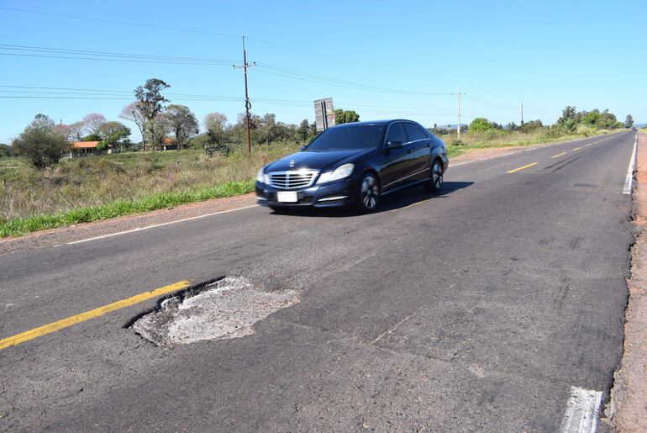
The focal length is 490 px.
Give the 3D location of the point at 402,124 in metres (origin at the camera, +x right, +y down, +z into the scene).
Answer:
(1.65, -1.92, 10.26)

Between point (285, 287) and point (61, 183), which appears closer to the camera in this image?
point (285, 287)

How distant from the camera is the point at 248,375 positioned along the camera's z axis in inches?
120

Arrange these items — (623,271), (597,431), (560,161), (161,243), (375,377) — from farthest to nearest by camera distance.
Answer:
(560,161) → (161,243) → (623,271) → (375,377) → (597,431)

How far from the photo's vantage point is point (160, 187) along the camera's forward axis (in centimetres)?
1555

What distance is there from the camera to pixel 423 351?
3.31 meters

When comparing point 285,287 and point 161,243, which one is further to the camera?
point 161,243

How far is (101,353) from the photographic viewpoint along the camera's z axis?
340cm

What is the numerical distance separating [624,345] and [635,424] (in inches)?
40.4

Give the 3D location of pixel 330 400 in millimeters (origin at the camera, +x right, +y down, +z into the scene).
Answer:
(40, 1028, 2762)

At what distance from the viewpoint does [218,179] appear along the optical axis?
658 inches

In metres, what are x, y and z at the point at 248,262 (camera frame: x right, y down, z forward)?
(-0.85, 0.52, 5.60)

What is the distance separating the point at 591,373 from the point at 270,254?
374cm

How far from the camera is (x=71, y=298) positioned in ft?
15.0

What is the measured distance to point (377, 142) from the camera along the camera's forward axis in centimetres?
923

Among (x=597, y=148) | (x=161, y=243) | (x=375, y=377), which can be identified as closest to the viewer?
(x=375, y=377)

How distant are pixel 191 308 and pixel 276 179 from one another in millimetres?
4484

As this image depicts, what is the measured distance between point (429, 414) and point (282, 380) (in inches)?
35.0

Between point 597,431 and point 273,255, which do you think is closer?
point 597,431

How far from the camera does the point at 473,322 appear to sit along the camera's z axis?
3.79 meters

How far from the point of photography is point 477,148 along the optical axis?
3944 centimetres

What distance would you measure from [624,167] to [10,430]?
19490 mm

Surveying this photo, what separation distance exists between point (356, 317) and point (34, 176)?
92.9 ft
